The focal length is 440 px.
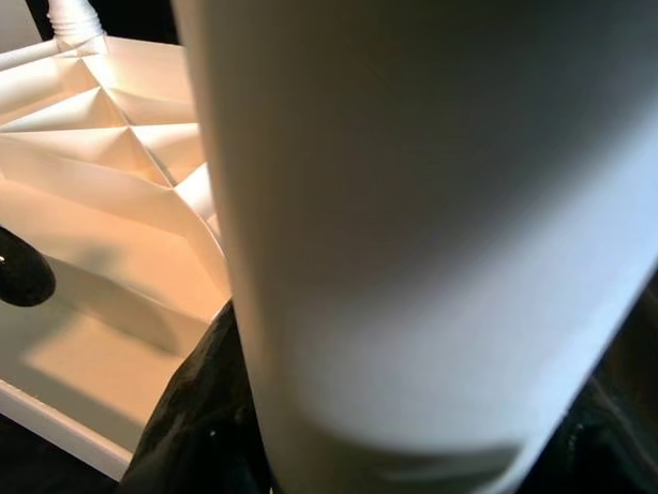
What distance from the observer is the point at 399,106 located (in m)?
0.044

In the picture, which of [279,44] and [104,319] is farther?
[104,319]

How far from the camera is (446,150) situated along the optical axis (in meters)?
0.046

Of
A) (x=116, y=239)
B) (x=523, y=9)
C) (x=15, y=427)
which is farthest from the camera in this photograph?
(x=116, y=239)

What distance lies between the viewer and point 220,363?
65mm

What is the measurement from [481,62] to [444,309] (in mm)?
28

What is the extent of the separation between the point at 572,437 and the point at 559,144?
39 mm

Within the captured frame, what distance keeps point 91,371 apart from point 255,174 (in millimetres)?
169

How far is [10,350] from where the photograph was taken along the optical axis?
189mm

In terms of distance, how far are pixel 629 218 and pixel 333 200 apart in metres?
0.036

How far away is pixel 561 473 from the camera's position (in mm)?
57

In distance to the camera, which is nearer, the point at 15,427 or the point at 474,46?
the point at 474,46

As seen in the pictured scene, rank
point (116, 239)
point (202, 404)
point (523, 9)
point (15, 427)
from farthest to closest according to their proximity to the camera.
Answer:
point (116, 239)
point (15, 427)
point (202, 404)
point (523, 9)

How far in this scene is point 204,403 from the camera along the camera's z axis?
61 millimetres

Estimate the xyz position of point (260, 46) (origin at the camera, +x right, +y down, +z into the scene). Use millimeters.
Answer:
(-7, -22, 46)

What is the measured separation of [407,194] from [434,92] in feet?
0.036

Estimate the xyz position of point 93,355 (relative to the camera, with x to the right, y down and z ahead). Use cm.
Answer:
(-10.2, 4.7, 18.9)

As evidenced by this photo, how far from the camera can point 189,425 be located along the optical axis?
59mm

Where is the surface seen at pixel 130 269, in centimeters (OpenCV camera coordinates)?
(-9.8, 1.1, 21.5)

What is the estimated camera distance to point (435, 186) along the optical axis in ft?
0.156

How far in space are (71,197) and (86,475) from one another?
0.563 ft

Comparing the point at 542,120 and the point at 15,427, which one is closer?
the point at 542,120

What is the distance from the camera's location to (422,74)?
4.3 centimetres
